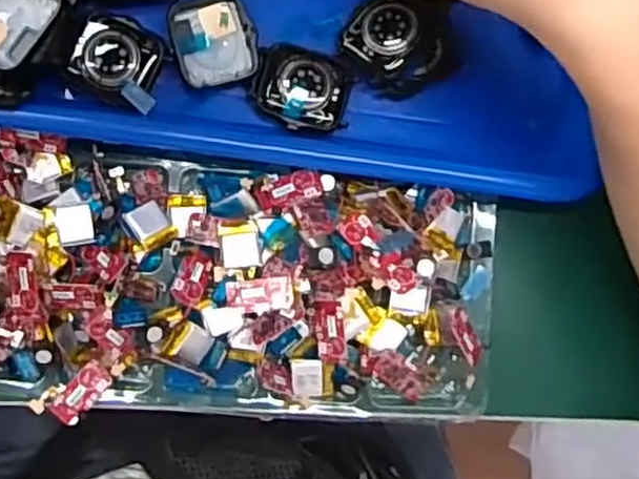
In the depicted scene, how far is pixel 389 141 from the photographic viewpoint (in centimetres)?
34.9

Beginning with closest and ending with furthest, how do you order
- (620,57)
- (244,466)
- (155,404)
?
(620,57) → (155,404) → (244,466)

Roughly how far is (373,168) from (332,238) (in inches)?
1.83

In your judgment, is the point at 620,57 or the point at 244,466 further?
the point at 244,466

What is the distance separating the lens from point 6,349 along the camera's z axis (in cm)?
31.2

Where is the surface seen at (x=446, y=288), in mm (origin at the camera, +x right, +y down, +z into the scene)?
(57, 22, 342)

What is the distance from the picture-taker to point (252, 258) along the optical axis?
1.066ft

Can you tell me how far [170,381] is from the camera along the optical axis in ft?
1.104

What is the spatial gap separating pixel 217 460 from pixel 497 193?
230 millimetres

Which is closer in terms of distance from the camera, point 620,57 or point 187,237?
point 620,57

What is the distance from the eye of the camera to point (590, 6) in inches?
10.12

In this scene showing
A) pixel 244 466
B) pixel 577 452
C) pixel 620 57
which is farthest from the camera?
pixel 577 452

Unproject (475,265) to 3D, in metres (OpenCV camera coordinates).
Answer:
(0.074, 0.012, 0.360)

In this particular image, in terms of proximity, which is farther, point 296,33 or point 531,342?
point 531,342

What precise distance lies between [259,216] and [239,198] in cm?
1.3

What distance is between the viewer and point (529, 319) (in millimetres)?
383

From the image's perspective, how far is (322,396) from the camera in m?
0.350

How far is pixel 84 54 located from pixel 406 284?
0.176 metres

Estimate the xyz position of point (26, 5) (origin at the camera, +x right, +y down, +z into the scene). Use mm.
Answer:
(-124, -99, 288)

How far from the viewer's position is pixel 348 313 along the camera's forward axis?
0.333m

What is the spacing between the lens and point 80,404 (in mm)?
319

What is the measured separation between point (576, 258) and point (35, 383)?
0.261 meters

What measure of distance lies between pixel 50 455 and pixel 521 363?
1.023 feet
